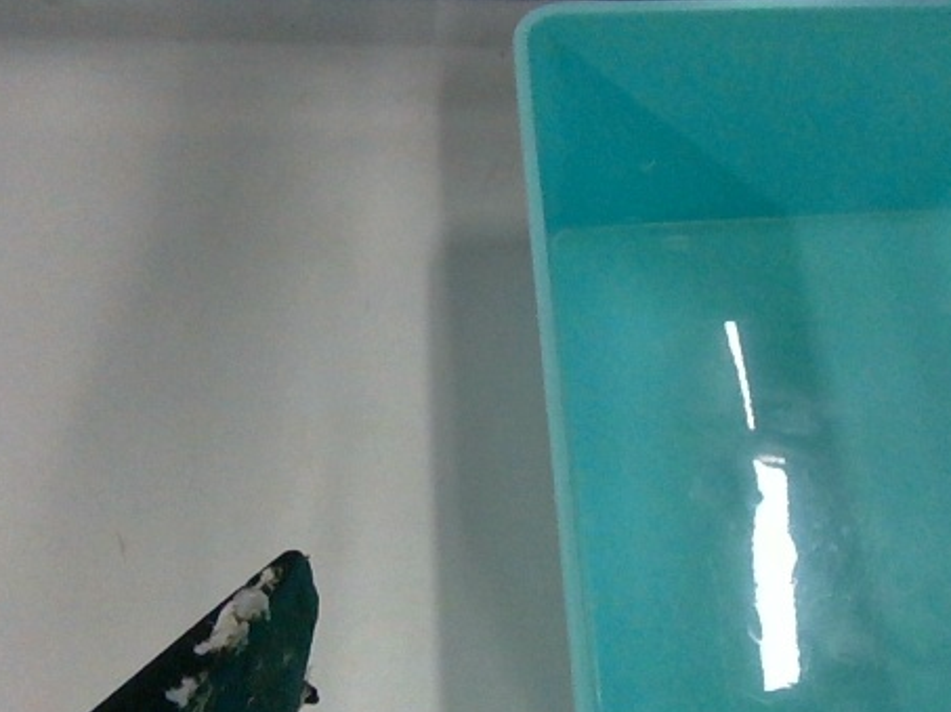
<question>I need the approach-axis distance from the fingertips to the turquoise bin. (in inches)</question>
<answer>Around 9.0 inches forward.</answer>
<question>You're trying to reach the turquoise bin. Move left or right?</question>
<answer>Easy: right.</answer>
